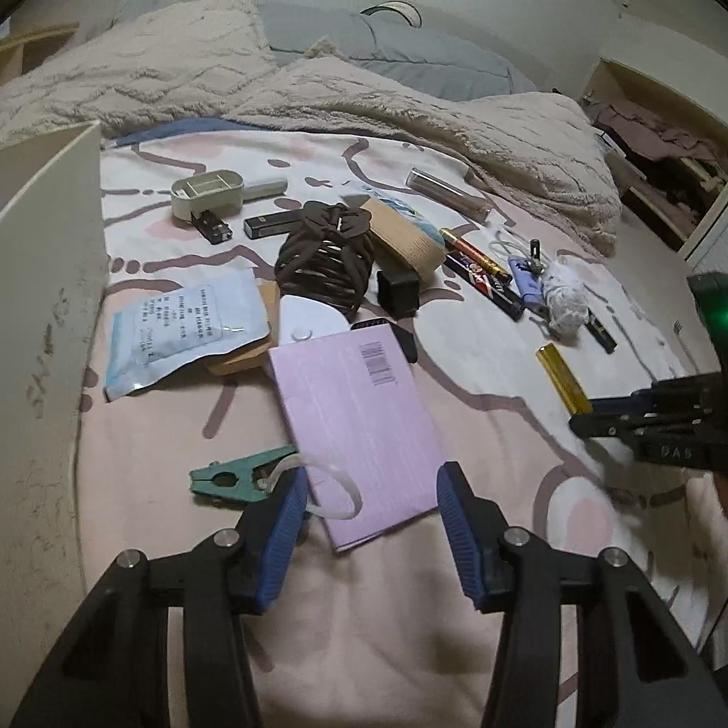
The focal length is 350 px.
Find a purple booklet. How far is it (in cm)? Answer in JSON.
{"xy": [350, 400], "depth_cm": 15.7}
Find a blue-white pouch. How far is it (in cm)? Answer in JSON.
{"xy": [161, 335], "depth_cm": 15.4}
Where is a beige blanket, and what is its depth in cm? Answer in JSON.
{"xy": [313, 92], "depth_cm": 36.8}
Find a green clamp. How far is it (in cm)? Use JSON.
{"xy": [232, 481], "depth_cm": 13.4}
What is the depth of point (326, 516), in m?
0.135
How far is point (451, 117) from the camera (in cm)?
40.8
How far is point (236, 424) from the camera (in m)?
0.155
